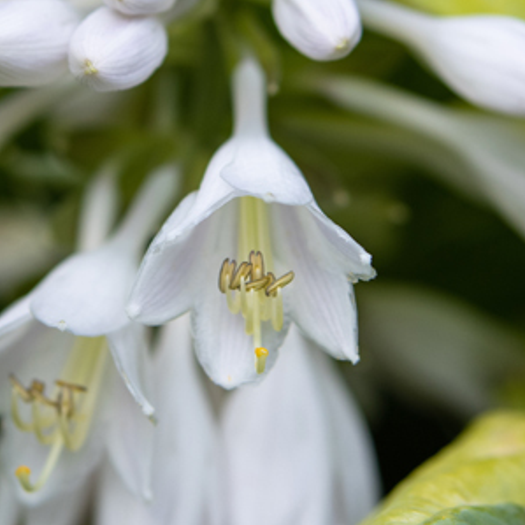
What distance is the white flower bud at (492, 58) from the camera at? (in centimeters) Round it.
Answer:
26 centimeters.
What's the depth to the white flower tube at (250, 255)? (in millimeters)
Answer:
242 millimeters.
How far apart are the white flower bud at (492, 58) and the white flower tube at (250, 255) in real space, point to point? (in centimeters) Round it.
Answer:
5 centimeters.
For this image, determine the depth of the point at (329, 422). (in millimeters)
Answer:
266 millimeters.
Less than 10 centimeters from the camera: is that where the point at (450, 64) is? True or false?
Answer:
False.
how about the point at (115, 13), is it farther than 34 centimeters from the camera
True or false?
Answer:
False.
